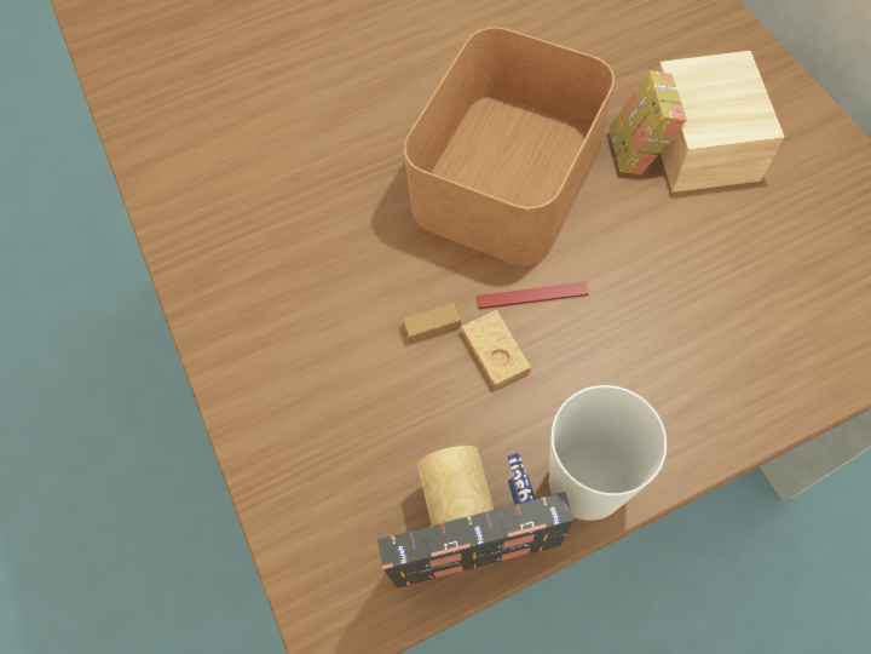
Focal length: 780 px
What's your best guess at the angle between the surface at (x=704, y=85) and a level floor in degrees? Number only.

0

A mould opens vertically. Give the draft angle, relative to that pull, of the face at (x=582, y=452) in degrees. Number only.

90

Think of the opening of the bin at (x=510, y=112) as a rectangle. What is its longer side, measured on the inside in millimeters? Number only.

186

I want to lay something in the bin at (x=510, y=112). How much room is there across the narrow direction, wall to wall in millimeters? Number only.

149

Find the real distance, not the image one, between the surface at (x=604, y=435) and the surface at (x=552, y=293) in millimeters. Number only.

157

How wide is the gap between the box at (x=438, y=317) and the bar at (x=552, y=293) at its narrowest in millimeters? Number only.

23

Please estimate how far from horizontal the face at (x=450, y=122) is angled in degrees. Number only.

90

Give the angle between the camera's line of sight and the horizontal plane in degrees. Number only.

64

